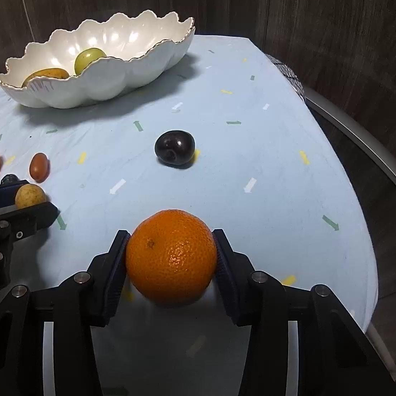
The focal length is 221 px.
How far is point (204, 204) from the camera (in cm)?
14.3
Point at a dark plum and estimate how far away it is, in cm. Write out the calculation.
Location: (175, 148)
Edges: (154, 144), (194, 152)
Size in the image = sqrt((194 - 154)^2 + (152 - 144)^2) = 41 px
True size ≈ 3.0 cm
Distance from the camera = focal length * true size / size in the image = 221 * 3.0 / 41 = 16.2 cm
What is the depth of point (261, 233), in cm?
12.5
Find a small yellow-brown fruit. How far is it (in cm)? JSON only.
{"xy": [30, 196], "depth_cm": 13.5}
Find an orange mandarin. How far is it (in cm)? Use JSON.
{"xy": [172, 254], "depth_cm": 8.6}
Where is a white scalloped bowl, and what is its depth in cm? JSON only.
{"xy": [102, 85], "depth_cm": 18.6}
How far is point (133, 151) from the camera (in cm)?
18.1
